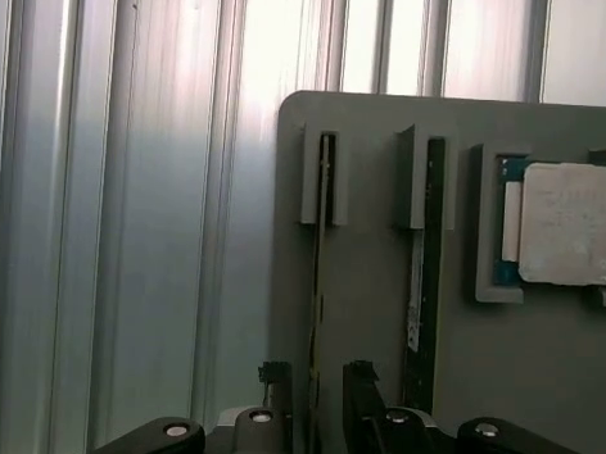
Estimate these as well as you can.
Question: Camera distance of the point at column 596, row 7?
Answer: Around 0.200 meters

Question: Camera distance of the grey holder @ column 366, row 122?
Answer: Around 0.191 meters

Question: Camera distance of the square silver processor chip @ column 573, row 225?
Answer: Around 0.182 meters

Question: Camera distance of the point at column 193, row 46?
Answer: Around 0.191 meters

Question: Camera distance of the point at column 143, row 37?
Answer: Around 0.190 meters

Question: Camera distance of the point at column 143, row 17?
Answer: Around 0.190 meters

